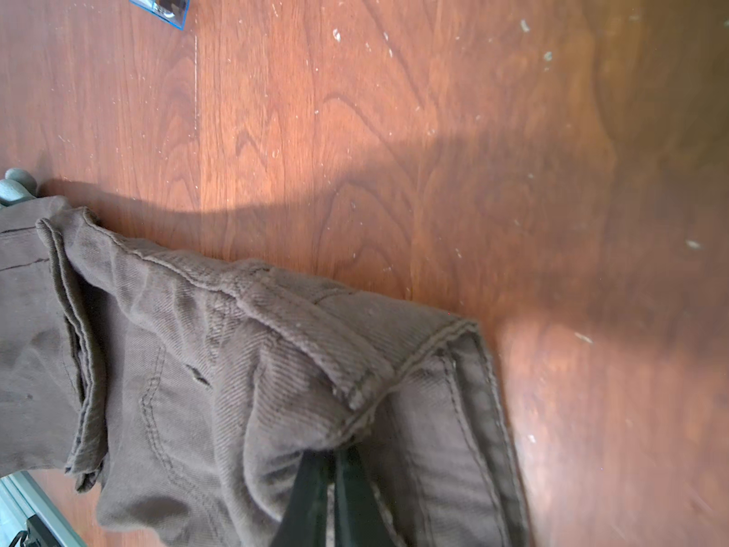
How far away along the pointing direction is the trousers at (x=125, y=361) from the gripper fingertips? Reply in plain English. I'd say 0.132 m.
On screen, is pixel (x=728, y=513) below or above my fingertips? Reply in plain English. Pixel (x=728, y=513) appears below the fingertips in the 2D image.
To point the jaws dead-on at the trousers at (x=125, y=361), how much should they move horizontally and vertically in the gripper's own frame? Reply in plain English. It's 0.179 m left and 0.088 m down.
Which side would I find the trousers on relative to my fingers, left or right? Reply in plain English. From what I can see, left.
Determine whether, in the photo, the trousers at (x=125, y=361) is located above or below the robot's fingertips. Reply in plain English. In the photo, the trousers at (x=125, y=361) is above the robot's fingertips.
